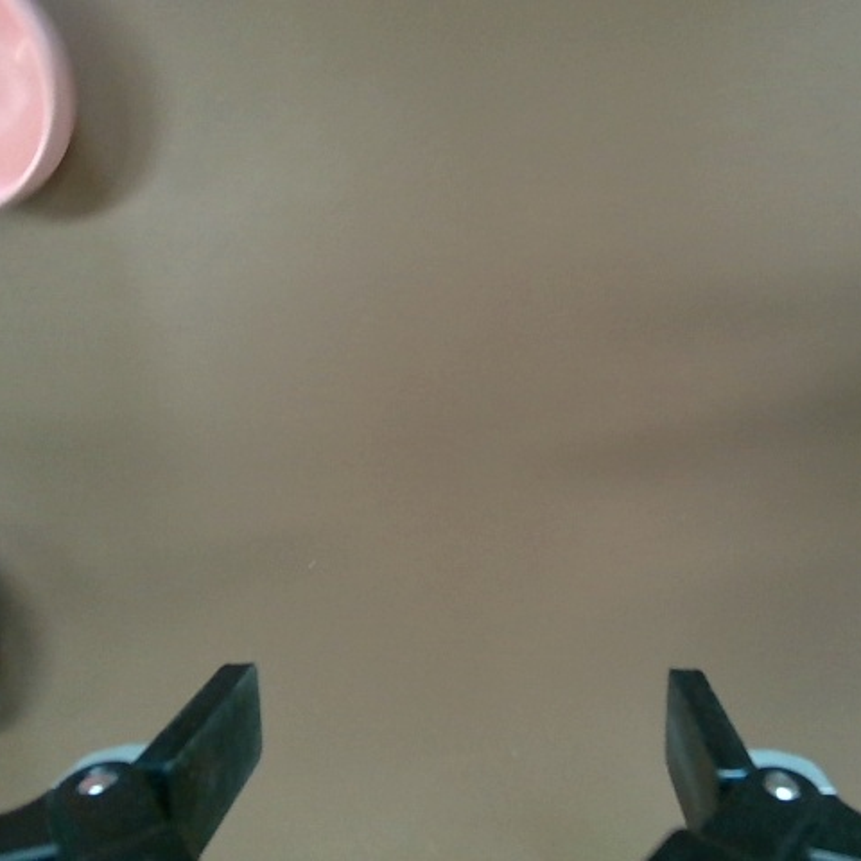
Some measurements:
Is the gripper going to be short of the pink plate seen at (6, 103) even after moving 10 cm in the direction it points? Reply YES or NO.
YES.
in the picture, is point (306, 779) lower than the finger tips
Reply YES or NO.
YES.
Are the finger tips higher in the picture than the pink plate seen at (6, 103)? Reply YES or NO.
NO.
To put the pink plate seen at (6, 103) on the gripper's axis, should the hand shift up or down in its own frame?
Up.
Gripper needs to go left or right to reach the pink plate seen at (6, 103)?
Left.
